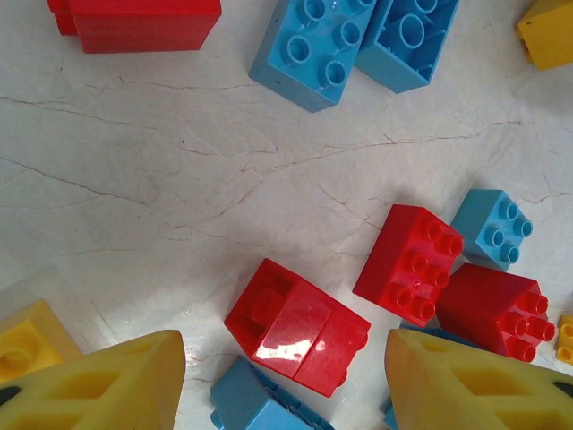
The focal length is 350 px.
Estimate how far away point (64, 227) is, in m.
0.115
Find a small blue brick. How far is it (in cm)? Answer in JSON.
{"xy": [490, 221], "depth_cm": 17.4}
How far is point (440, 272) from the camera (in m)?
0.157
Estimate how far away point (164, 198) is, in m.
0.127
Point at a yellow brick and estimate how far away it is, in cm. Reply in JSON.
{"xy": [37, 342], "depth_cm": 9.9}
